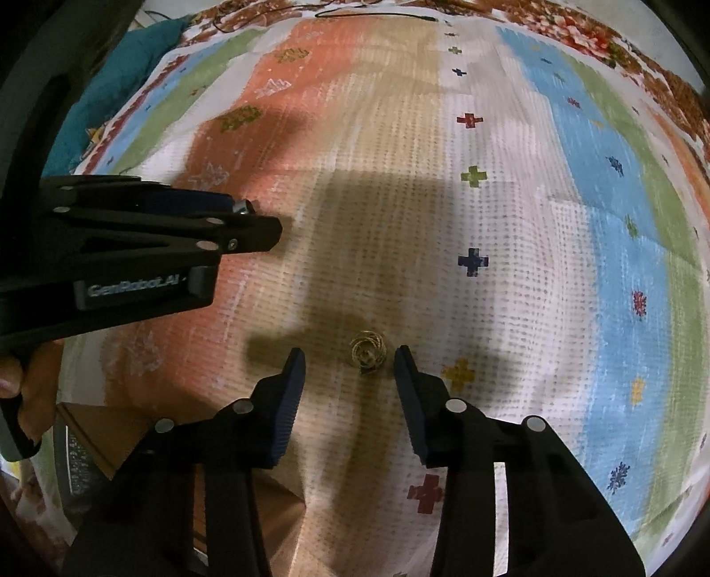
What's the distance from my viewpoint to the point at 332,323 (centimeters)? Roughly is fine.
The point at 332,323 sits about 13 cm away.

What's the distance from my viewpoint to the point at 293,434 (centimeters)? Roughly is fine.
The point at 293,434 sits about 12 cm away.

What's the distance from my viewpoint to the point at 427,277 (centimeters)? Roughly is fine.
The point at 427,277 sits about 13 cm away.

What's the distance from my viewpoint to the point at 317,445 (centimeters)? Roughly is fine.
The point at 317,445 sits about 11 cm away.

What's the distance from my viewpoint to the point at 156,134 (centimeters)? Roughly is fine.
The point at 156,134 sits about 22 cm away.

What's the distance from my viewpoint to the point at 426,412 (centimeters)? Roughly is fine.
The point at 426,412 sits about 8 cm away.

